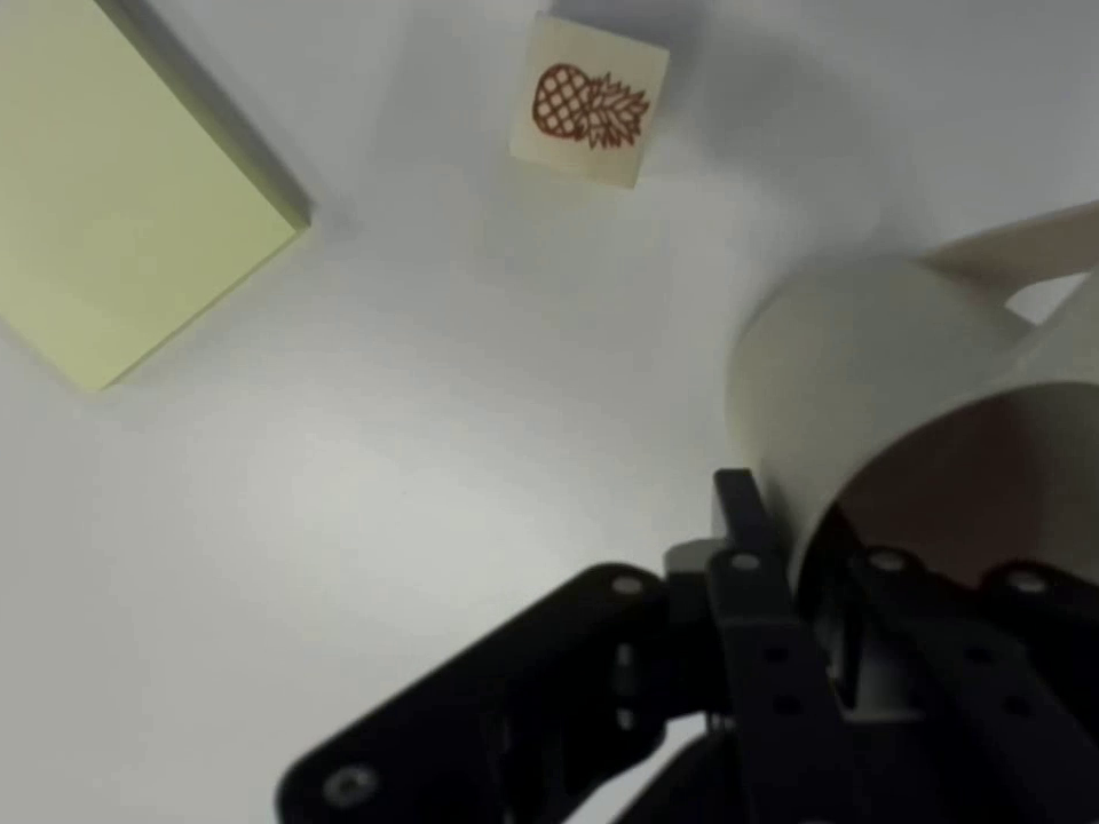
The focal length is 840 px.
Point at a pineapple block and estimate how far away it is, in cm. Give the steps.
Location: (597, 72)
Opposite edges: (521, 84), (652, 119)
Span in pixels = sqrt((652 - 521)^2 + (119 - 84)^2) = 136 px
Real span ≈ 2.9 cm
Distance from the camera = focal length * real span / span in pixels = 840 * 2.9 / 136 = 17.9 cm
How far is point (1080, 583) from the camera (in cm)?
12.2
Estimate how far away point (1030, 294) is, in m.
0.23
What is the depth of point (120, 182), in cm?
21.0
